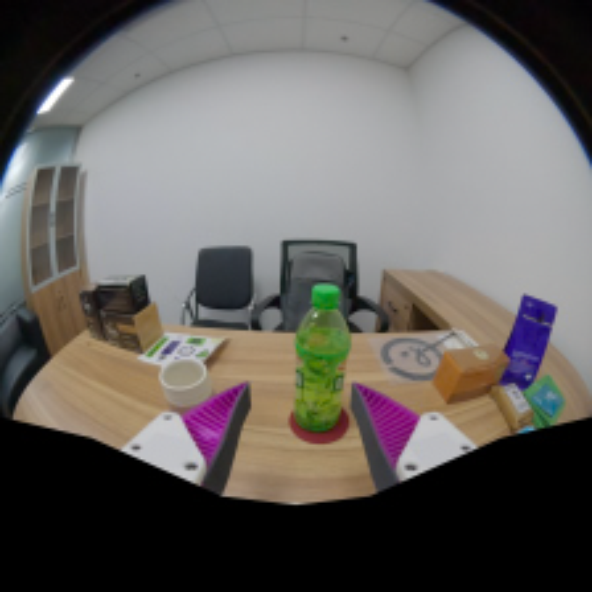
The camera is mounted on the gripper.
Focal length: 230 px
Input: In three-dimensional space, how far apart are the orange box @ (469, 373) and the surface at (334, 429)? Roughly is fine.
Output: 9 in
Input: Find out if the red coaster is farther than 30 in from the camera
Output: No
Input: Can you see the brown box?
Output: Yes
